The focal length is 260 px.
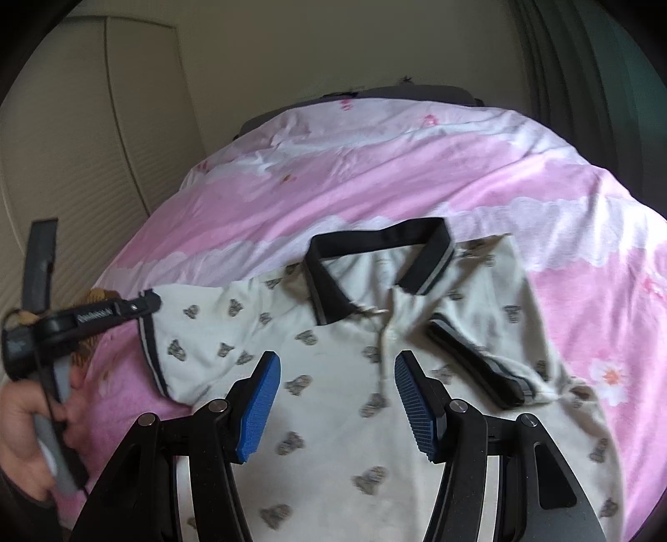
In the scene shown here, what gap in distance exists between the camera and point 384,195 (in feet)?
1.181

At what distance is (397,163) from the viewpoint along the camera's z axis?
414 millimetres

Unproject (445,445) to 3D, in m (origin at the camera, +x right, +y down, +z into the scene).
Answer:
(0.033, 0.049, 0.062)

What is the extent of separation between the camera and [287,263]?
31.8 centimetres

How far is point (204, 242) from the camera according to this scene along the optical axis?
1.355 feet

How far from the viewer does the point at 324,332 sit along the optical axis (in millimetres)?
247

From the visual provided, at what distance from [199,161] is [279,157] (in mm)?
1710

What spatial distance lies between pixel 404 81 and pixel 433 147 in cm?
169.7

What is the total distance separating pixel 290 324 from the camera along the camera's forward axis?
0.850 feet

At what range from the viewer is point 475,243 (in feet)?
0.873

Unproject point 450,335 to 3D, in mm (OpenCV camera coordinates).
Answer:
(95, 41, 198)

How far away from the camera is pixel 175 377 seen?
7.70 inches

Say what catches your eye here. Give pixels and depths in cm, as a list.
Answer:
- black collar [329,296]: 26.1 cm

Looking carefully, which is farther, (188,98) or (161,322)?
(188,98)

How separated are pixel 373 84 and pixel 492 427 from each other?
84.53 inches

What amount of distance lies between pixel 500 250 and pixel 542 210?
0.448 ft

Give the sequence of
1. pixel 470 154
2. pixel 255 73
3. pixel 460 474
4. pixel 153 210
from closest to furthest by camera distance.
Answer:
pixel 460 474 < pixel 470 154 < pixel 153 210 < pixel 255 73

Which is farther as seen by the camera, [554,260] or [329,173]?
[329,173]
